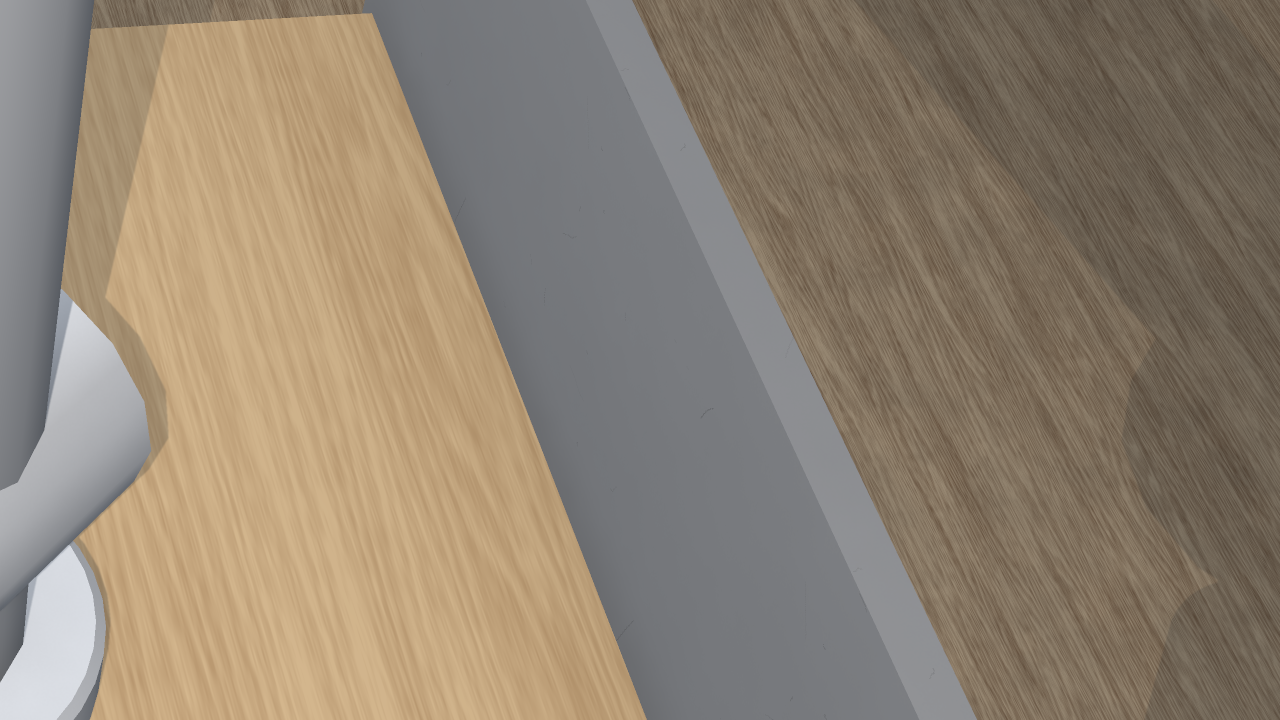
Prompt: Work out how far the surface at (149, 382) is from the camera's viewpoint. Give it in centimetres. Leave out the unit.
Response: 96.4

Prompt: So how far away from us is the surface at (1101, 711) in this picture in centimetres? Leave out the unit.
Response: 179.2

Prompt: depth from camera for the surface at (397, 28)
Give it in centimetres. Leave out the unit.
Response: 111.0

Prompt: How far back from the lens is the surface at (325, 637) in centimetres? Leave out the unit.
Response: 90.8

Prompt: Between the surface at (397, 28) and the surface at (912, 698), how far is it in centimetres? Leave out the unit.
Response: 52.1

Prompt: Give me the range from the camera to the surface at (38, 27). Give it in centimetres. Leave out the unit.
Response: 55.9

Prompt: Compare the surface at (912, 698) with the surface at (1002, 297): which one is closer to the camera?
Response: surface at (912, 698)

